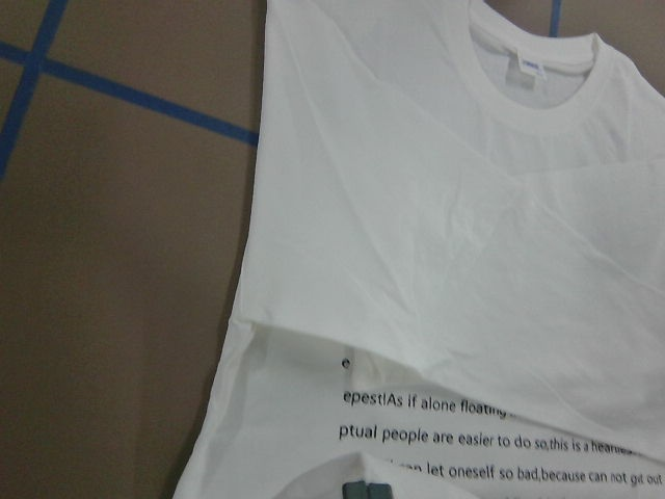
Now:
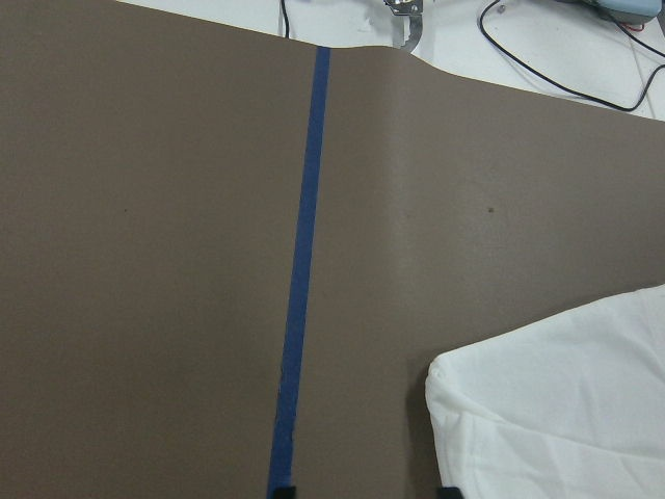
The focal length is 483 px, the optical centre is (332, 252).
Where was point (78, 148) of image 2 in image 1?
out of view
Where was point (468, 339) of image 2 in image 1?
out of view
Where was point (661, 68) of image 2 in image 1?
out of view
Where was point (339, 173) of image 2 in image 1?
out of view
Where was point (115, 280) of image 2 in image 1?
out of view
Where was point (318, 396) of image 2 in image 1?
out of view
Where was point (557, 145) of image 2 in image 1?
out of view
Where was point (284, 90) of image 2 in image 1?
out of view
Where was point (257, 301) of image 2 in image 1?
out of view
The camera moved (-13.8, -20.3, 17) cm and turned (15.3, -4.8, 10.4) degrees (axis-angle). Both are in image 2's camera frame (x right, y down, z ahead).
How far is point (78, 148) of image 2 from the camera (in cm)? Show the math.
Match in image 1: out of view, so can't triangulate
Depth: about 27.3 cm
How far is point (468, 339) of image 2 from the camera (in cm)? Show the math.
Match in image 1: out of view, so can't triangulate
Depth: about 27.2 cm
